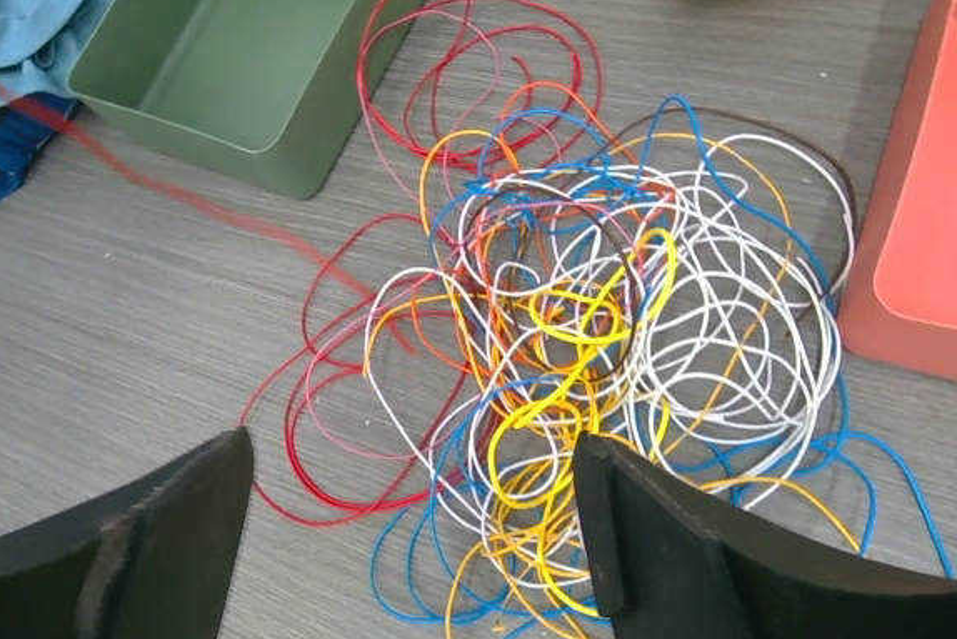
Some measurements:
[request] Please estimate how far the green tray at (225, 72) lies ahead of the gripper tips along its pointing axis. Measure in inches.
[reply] 15.2
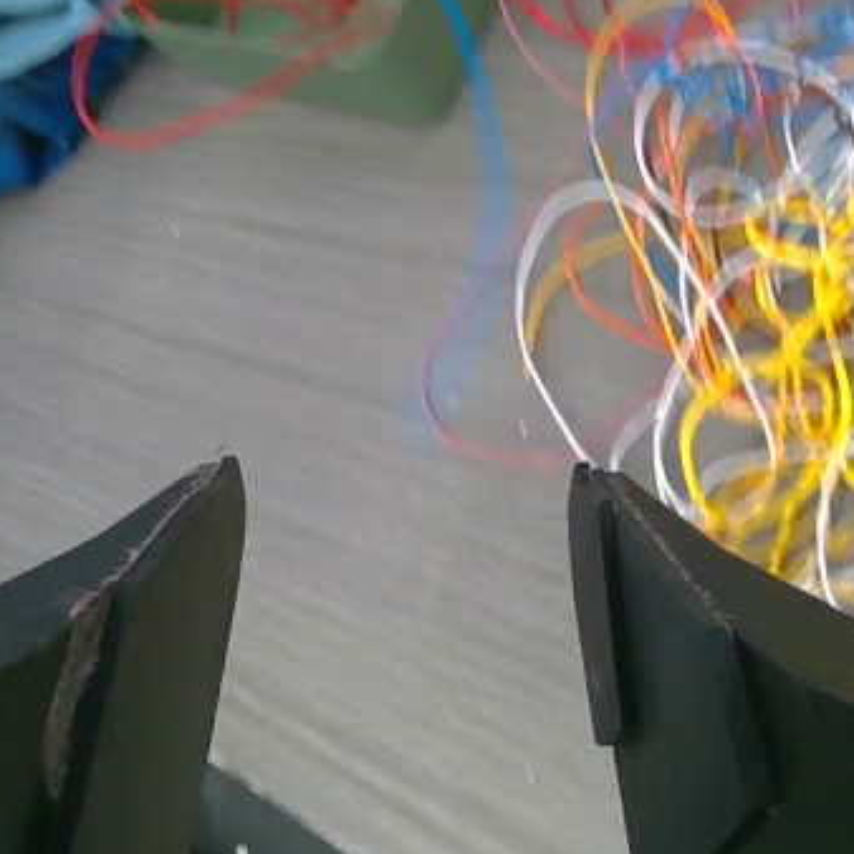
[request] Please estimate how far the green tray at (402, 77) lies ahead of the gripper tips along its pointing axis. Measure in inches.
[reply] 11.2
